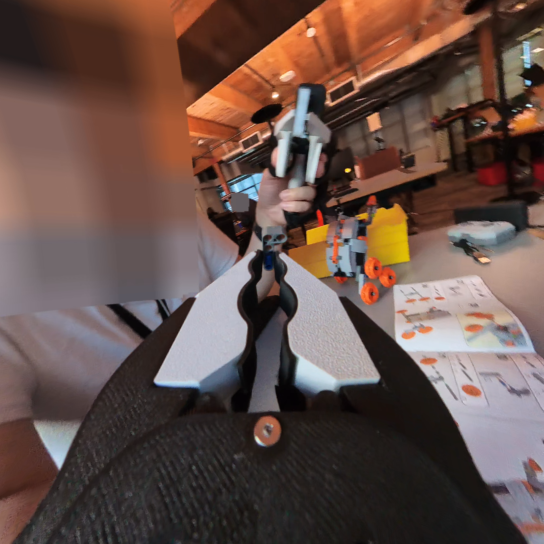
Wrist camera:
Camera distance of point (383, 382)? 0.2 feet
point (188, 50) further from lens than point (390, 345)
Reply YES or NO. YES
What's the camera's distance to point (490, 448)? 0.6 feet
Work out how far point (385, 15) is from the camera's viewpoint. 14.6 feet
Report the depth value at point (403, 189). 5.1 feet
